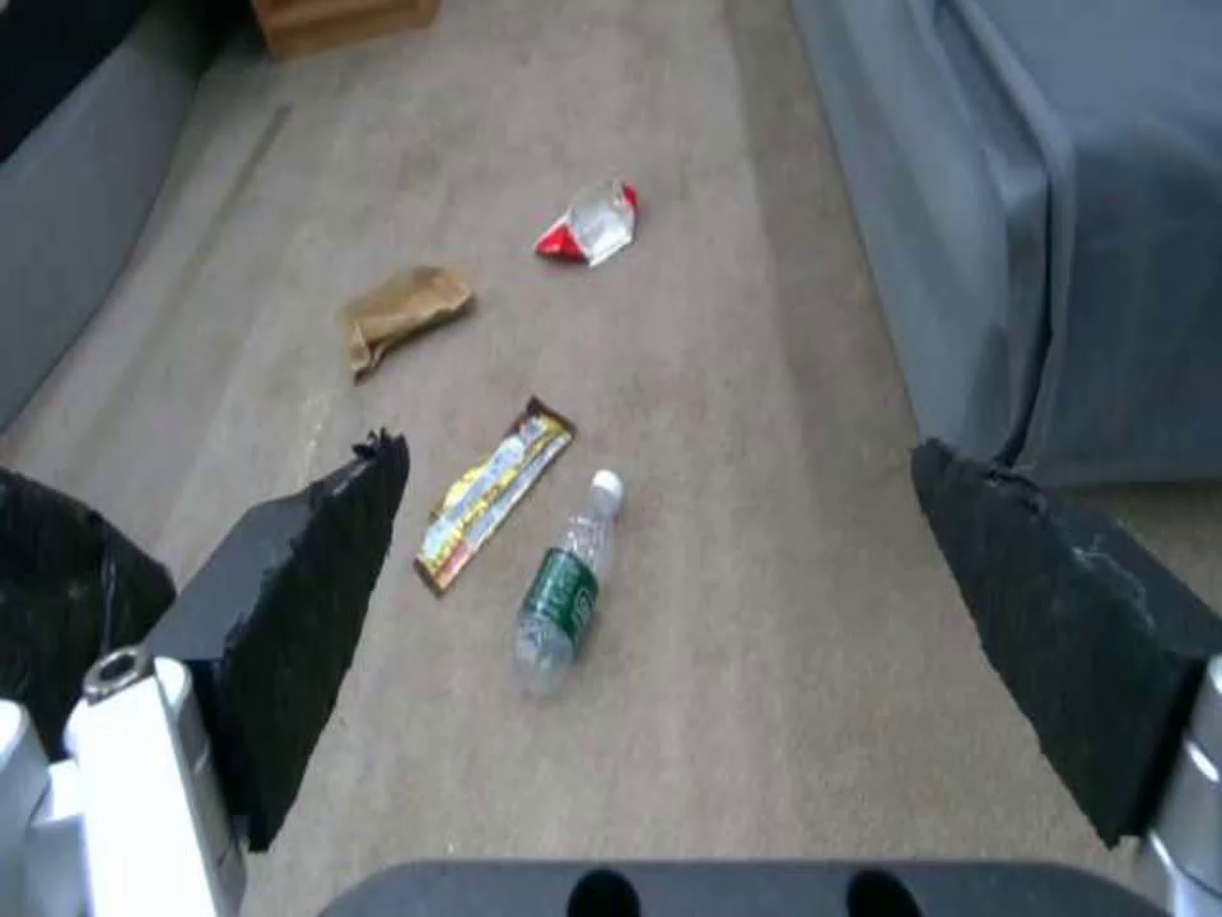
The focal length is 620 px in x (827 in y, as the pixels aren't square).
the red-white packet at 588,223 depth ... 88.4 centimetres
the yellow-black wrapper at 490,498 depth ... 68.9 centimetres
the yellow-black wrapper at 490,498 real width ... 7.3 centimetres
